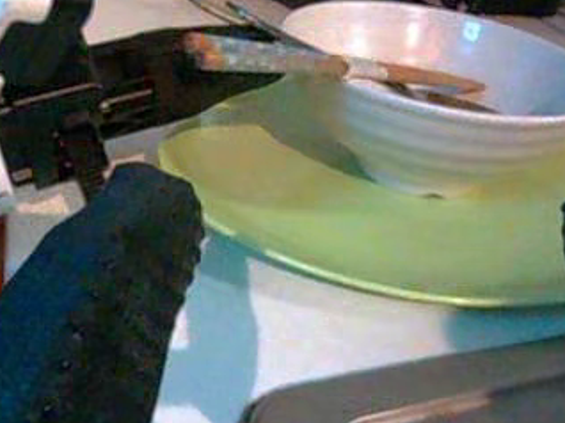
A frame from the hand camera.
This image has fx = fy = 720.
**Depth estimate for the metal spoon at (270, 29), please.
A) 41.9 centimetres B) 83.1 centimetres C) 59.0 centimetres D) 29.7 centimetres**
D)

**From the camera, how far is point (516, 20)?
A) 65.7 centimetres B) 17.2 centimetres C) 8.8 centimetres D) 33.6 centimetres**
A)

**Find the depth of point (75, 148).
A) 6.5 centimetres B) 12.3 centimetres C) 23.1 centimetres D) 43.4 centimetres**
C)

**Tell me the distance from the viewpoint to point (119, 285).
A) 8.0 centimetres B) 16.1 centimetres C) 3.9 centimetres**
A)

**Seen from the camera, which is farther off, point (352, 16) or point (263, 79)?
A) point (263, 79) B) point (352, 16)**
B)

